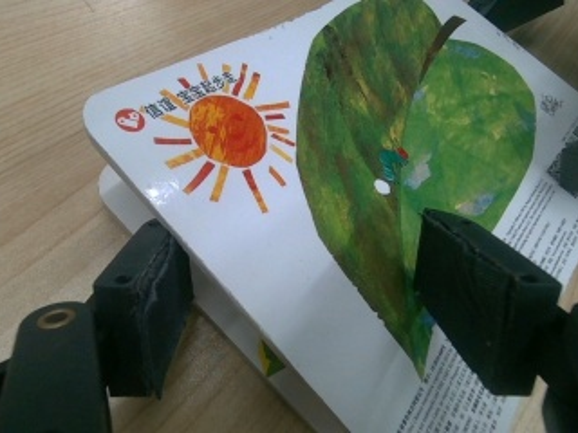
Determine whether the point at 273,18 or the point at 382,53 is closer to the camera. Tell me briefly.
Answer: The point at 382,53 is nearer the lens.
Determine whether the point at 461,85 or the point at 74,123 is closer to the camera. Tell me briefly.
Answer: The point at 74,123 is nearer the lens.
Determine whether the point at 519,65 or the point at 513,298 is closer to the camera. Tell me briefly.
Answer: The point at 513,298 is nearer the lens.
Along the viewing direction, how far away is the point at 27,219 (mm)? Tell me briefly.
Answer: Roughly 113 millimetres from the viewpoint.
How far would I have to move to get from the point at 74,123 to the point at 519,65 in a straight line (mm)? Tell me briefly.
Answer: About 188 millimetres, straight-line.
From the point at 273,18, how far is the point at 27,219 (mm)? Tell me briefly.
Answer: That's roughly 133 millimetres.
